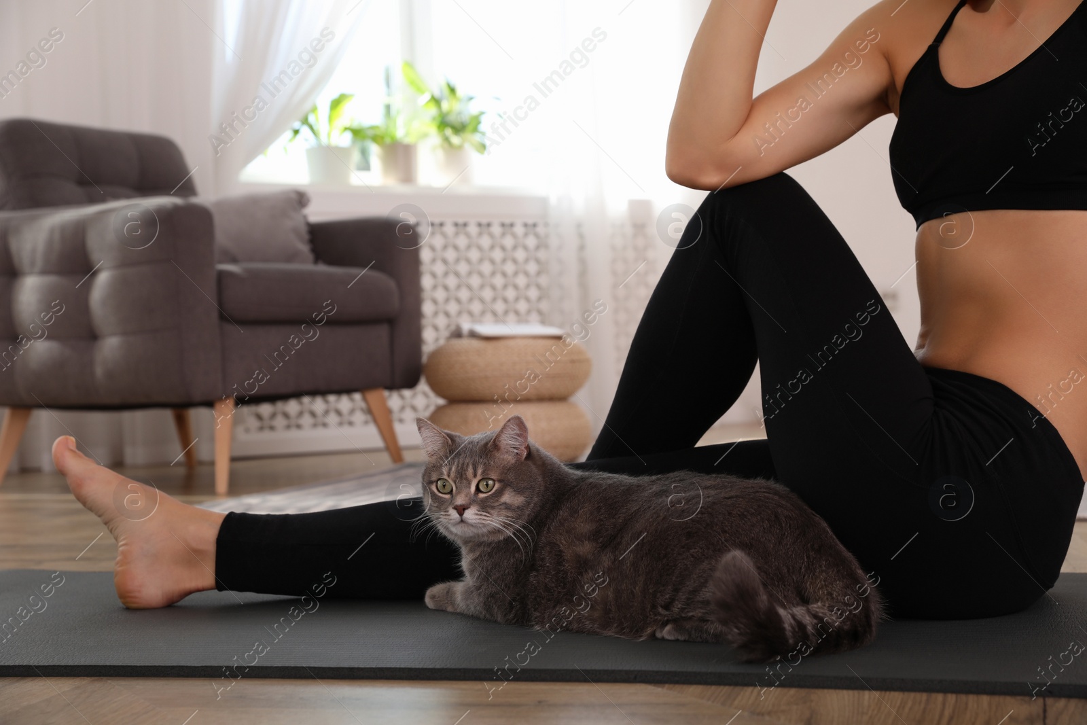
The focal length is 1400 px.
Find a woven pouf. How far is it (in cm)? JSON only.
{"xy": [514, 387], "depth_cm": 384.0}
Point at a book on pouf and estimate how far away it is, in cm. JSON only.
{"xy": [505, 329], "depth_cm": 393.8}
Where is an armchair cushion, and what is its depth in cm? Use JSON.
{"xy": [306, 293], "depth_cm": 366.7}
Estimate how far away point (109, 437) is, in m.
4.285
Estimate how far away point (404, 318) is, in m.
3.894
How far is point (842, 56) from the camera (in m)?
2.324
